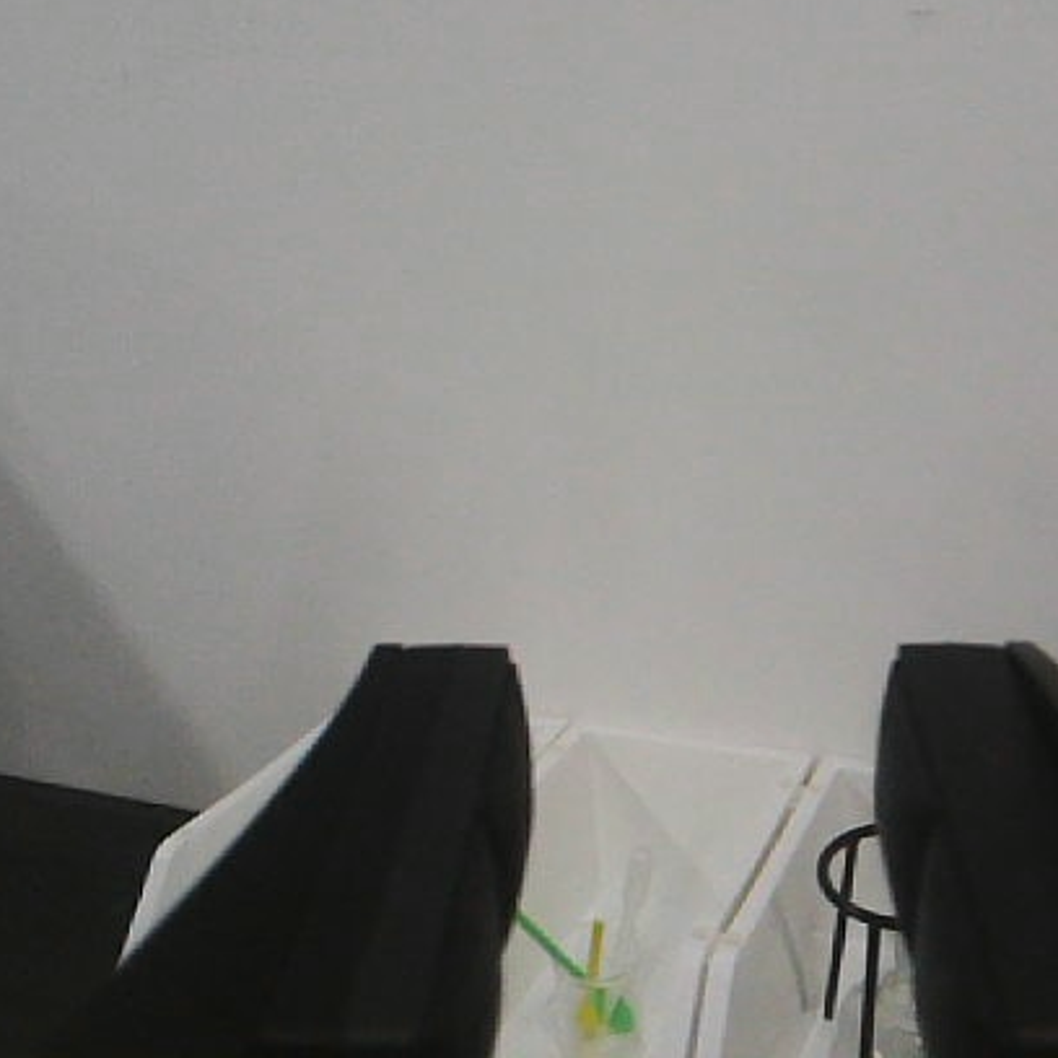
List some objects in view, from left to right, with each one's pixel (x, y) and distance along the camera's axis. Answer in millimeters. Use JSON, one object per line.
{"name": "white storage bin", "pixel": [182, 859], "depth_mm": 706}
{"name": "white storage bin", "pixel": [704, 818], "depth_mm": 786}
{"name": "white storage bin", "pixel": [768, 968], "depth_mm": 633}

